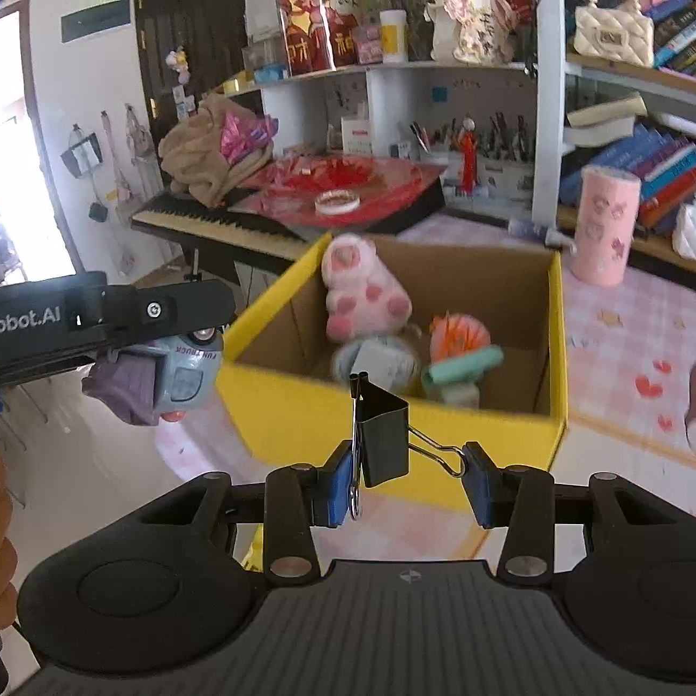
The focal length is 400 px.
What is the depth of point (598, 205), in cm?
47.2
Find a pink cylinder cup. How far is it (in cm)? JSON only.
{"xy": [610, 191], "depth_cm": 45.2}
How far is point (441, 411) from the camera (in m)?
0.221
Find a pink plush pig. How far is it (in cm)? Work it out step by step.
Position in the image: (367, 303)
Opposite edges: (353, 234), (371, 334)
Apparent size = √((371 − 353)² + (334 − 234)²) = 102 px
Real size ≈ 10.1 cm
Depth = focal length × real size / apparent size = 400 × 10.1 / 102 = 39.6 cm
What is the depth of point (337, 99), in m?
1.071
